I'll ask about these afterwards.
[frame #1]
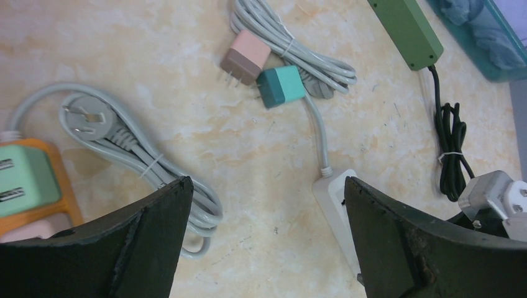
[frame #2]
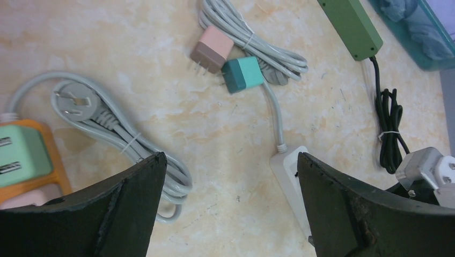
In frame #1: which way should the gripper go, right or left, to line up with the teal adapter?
left
